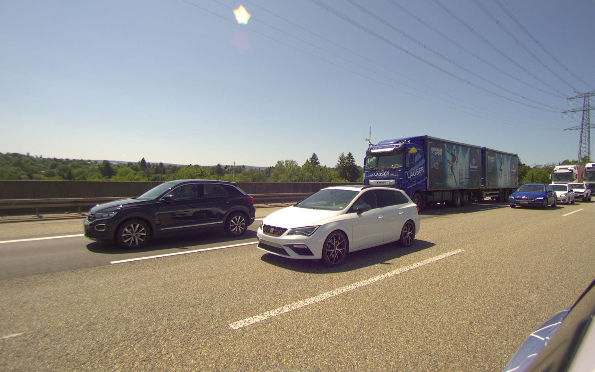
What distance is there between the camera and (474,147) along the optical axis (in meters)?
20.4

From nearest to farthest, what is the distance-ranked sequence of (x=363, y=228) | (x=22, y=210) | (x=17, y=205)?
1. (x=363, y=228)
2. (x=17, y=205)
3. (x=22, y=210)

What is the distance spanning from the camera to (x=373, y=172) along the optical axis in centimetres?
1628

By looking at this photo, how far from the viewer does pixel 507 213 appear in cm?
1511

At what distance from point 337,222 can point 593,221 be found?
40.8 ft

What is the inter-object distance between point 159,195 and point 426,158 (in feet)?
45.4

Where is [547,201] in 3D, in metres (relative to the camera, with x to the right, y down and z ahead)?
(14.60, 1.06, 17.66)

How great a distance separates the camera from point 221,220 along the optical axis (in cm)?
808

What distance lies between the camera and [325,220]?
5490 millimetres

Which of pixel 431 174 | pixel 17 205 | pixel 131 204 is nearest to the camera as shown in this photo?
pixel 131 204

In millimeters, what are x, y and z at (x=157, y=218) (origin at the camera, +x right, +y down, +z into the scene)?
(-3138, 793, 7085)

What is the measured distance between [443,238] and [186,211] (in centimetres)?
669

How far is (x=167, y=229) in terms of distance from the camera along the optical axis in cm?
723

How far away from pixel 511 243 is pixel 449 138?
11590 mm

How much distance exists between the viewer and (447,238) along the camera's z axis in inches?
324

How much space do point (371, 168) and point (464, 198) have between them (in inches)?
302

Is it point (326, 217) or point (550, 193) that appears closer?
point (326, 217)

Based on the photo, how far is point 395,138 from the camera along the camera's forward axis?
16.8 metres

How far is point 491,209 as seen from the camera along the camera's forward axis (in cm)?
1681

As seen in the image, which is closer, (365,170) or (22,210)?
(22,210)

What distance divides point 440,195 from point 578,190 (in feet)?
54.7

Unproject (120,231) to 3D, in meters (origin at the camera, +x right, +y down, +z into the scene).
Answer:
(-3.72, 1.01, 6.60)

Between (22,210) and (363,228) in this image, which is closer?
(363,228)
